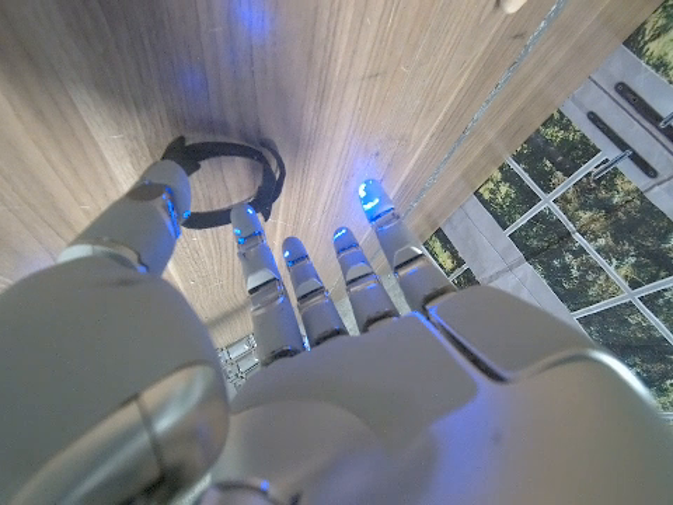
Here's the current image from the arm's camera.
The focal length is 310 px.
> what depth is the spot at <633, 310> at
Approximately 22 in.
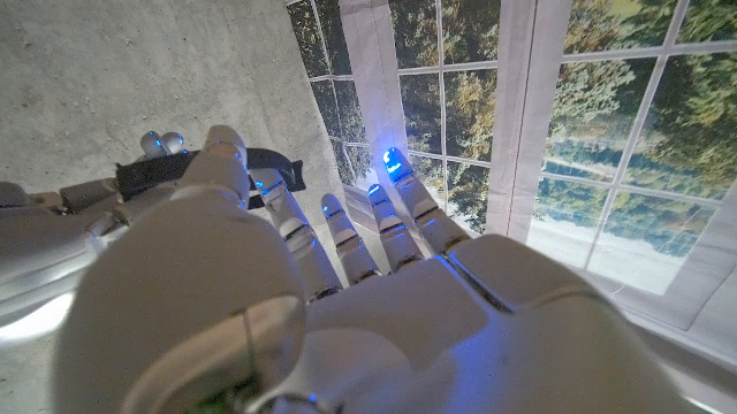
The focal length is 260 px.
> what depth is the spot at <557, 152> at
Approximately 19 in.
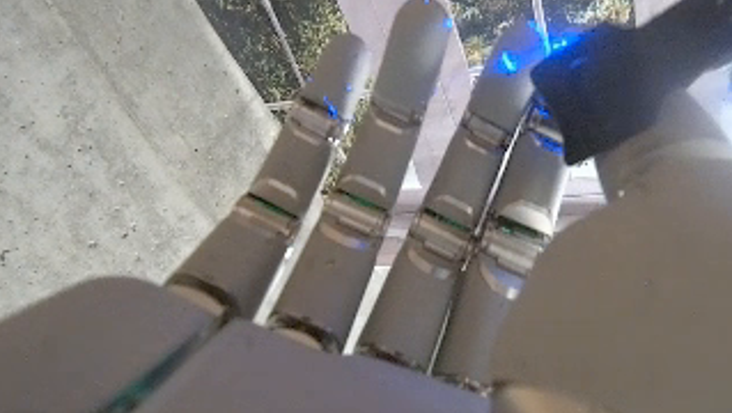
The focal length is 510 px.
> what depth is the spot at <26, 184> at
Approximately 24 in.
